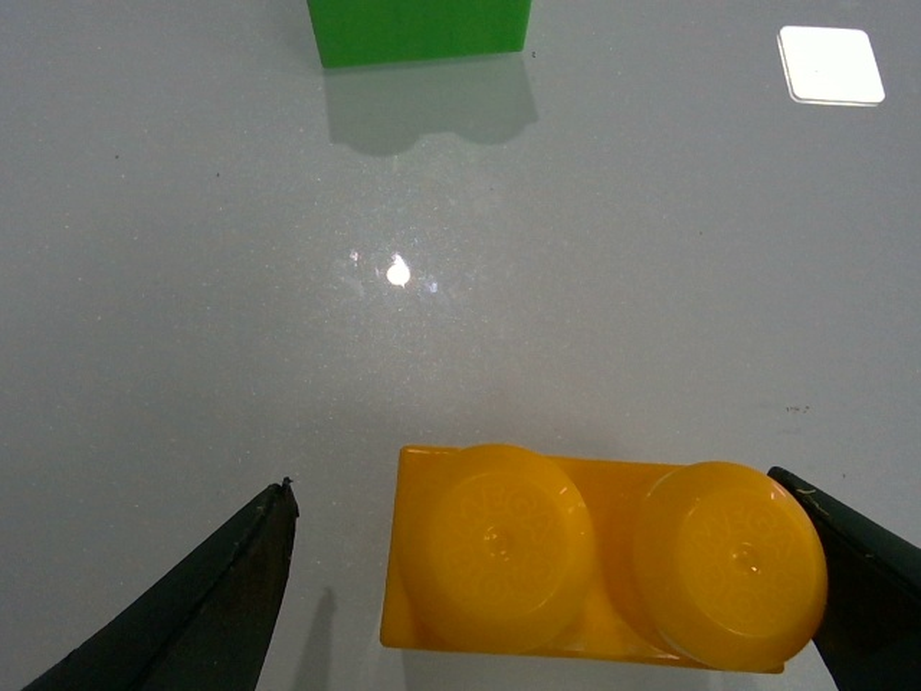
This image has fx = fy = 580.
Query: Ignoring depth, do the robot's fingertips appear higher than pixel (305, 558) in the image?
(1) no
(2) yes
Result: (2)
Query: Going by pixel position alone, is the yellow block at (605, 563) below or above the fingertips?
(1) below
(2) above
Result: (1)
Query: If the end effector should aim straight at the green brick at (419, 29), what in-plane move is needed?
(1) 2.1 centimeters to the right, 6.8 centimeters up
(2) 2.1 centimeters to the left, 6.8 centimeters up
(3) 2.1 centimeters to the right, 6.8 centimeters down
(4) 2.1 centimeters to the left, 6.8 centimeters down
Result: (2)
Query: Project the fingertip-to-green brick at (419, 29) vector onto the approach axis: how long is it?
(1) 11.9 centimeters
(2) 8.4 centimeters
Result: (1)
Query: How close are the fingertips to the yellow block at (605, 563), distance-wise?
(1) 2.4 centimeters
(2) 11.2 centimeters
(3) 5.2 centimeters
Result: (1)
